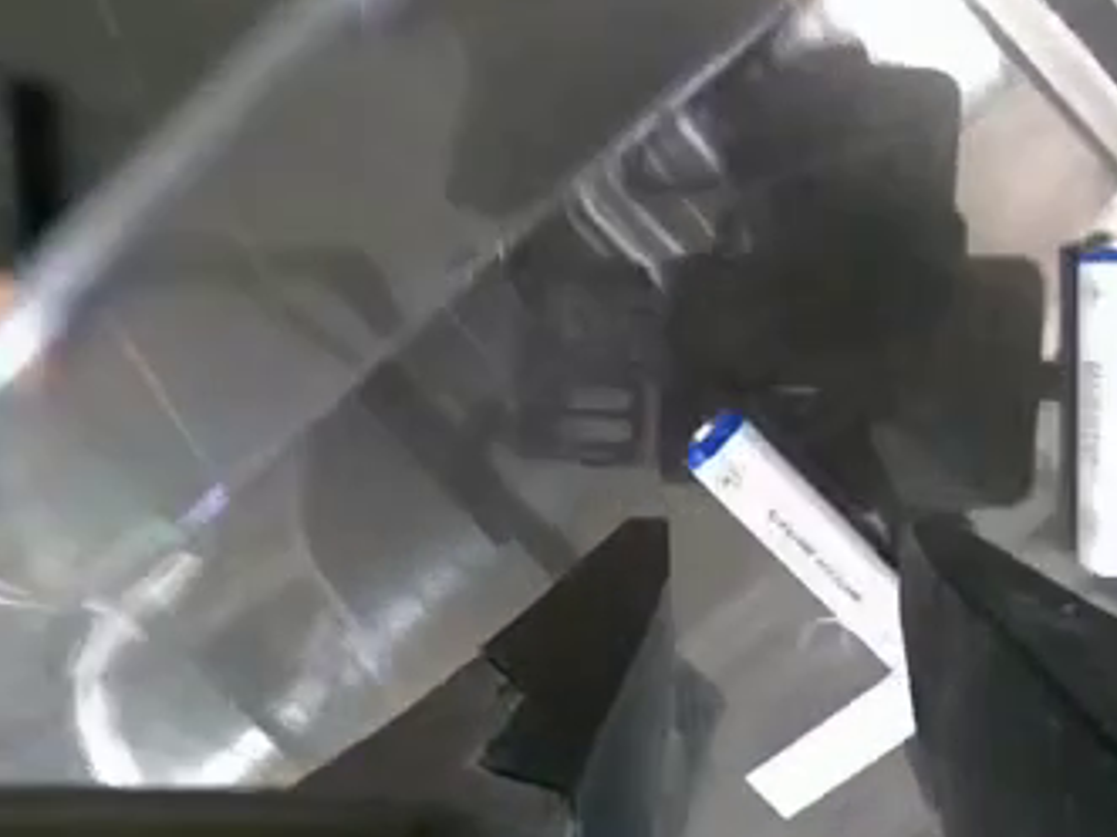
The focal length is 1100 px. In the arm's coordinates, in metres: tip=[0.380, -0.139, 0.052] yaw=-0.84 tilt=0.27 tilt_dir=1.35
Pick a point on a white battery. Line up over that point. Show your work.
White battery: pixel (794, 541)
Going straight down, the gripper lands at: (802, 474)
Offset right in the image ≈ -0.002 m
Offset up in the image ≈ -0.009 m
Image right, in the arm's axes = (cos(yaw), sin(yaw)) = (cos(-0.84), sin(-0.84)) = (0.667, -0.745)
Image up, in the arm's axes = (-sin(yaw), cos(yaw)) = (0.745, 0.667)
Move = offset right * image right + offset up * image up = -0.002 * (0.667, -0.745) + (-0.009) * (0.745, 0.667) = (-0.008, -0.005) m
Goal = tip + move = (0.380, -0.139) + (-0.008, -0.005) = (0.372, -0.144) m
Distance to move = sqrt((-0.008)^2 + (-0.005)^2) = 0.009 m
Lined up already (within 0.02 m)? 0.009 < 0.02, so yes
